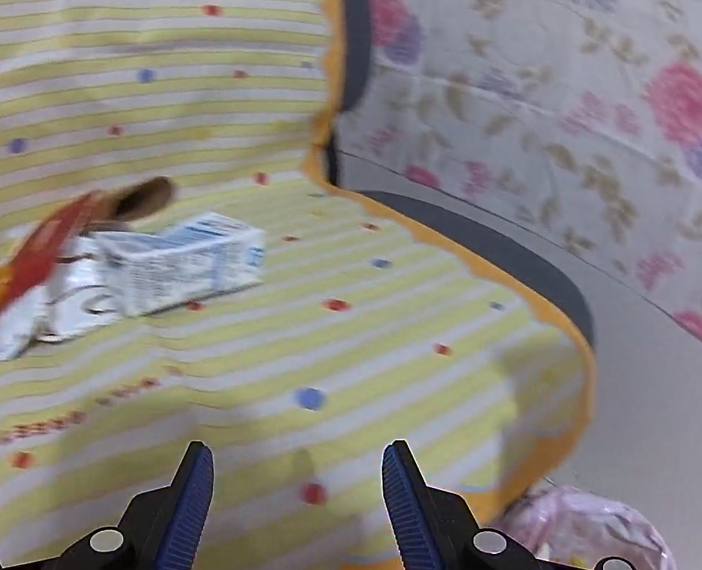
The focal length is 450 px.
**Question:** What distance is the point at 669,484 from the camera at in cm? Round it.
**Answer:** 57

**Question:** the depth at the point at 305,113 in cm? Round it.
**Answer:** 49

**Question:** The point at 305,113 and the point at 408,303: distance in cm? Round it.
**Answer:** 28

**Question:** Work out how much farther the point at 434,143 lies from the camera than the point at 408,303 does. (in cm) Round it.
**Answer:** 38

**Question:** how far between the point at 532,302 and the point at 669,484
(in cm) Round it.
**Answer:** 55

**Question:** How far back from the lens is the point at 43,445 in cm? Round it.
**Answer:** 16

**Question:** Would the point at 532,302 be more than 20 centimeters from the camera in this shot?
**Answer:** yes

